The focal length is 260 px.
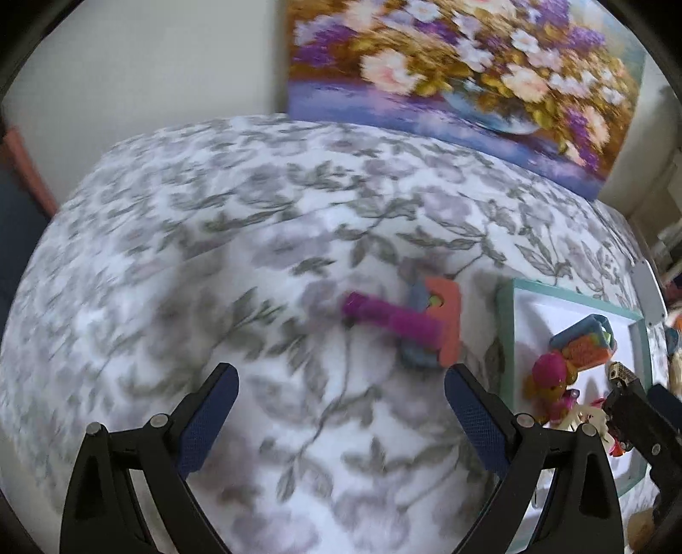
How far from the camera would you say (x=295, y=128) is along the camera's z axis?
329 millimetres

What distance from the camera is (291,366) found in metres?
0.182

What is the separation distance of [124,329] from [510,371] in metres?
0.332

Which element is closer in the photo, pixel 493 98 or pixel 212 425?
pixel 212 425

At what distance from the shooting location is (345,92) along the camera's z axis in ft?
0.971

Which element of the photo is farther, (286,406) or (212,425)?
(286,406)

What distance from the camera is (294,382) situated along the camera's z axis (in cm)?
17.7

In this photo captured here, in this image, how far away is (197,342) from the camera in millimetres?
187

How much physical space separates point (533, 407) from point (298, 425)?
0.192m

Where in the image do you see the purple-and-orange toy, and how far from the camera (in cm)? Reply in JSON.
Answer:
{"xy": [408, 326], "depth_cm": 17.2}

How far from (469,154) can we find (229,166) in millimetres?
337

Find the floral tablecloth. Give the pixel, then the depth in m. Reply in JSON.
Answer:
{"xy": [212, 255], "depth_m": 0.214}

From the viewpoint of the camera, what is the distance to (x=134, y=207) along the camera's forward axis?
0.262 meters

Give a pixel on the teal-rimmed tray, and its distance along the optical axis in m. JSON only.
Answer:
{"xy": [504, 333], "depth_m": 0.178}

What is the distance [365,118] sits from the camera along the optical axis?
1.067ft

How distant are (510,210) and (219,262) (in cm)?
32.8

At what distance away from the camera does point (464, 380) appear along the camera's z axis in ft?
0.307

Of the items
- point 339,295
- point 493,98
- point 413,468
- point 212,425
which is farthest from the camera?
point 493,98

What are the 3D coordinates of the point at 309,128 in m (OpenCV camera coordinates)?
(-0.045, -0.240, 0.327)

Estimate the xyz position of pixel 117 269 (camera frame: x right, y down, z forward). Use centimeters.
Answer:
(-25.3, -2.7, 21.7)
